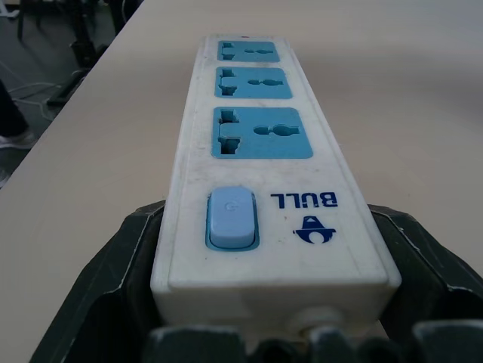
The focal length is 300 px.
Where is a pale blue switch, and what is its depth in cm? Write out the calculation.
Pixel: (232, 220)
Opposite edges: (207, 218), (256, 218)
Apparent size = 256 - 207 = 49 px
Real size ≈ 1.1 cm
Depth = focal length × real size / apparent size = 300 × 1.1 / 49 = 6.7 cm
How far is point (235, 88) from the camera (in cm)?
12.4
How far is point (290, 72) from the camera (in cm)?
14.2
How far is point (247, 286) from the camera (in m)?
0.061
